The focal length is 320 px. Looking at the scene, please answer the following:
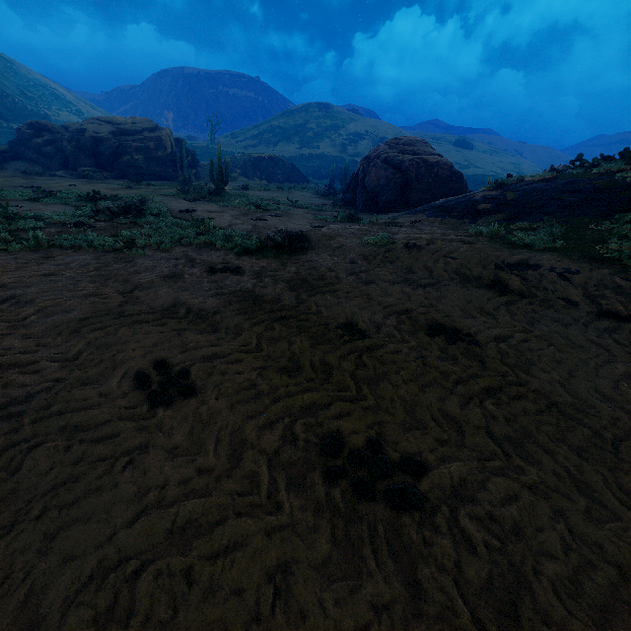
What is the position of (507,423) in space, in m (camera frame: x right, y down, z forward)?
(1.85, 1.04, 3.04)

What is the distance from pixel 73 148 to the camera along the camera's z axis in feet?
81.0

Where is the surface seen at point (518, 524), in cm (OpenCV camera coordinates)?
(138, 142, 215)

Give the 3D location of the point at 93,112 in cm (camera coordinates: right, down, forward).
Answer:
(-5047, -4600, 7162)

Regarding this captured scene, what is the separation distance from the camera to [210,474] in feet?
7.61

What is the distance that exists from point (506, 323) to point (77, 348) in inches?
228

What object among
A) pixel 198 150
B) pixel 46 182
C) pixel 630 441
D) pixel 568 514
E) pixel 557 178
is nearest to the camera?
pixel 568 514

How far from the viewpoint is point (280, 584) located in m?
1.75

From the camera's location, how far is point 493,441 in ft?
9.32

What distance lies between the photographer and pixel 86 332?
13.0 feet

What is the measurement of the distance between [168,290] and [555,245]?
26.9 ft

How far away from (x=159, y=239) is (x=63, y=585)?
8.11 meters

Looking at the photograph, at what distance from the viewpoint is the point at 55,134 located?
26641mm

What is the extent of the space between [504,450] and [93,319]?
16.5 ft

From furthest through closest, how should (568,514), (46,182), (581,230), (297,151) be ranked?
(297,151)
(46,182)
(581,230)
(568,514)

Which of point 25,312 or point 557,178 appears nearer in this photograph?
point 25,312

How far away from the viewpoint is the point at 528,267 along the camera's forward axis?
6.19 meters

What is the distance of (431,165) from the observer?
54.7 feet

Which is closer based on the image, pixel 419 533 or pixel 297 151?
pixel 419 533

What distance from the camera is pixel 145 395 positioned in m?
2.99

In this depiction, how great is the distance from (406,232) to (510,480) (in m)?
8.58

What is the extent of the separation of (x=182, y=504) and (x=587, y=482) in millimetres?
3075

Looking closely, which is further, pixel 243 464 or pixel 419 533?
pixel 243 464
